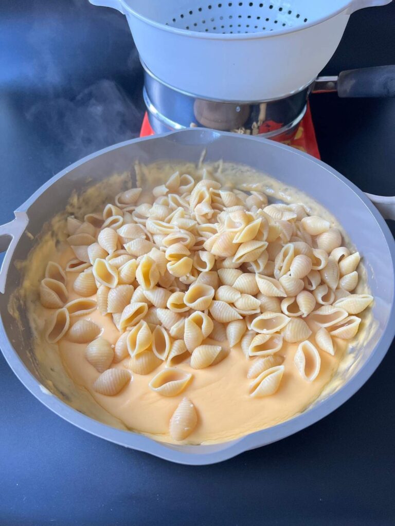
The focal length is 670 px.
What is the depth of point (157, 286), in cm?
52.0
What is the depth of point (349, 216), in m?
0.53
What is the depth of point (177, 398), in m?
0.47
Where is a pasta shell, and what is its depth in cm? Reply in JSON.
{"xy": [183, 420], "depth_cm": 44.9}
